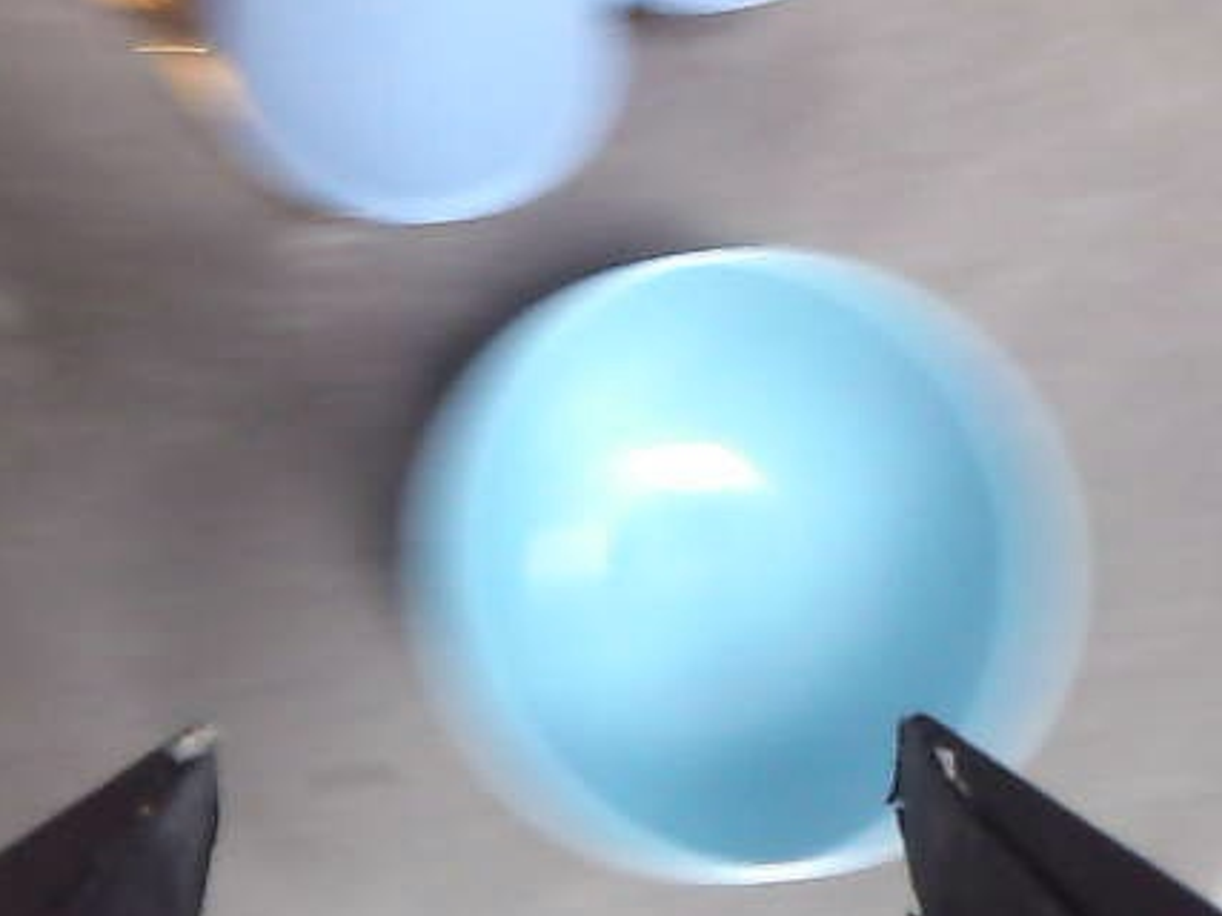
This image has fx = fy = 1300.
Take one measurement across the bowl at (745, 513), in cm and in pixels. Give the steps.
Physical size ≈ 12.5 cm
Edge pixels: (745, 250), (745, 883)
Apparent size = 883 - 250 = 633 px
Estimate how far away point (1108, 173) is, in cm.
34.8
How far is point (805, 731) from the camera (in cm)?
28.4
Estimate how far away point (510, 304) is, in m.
0.321
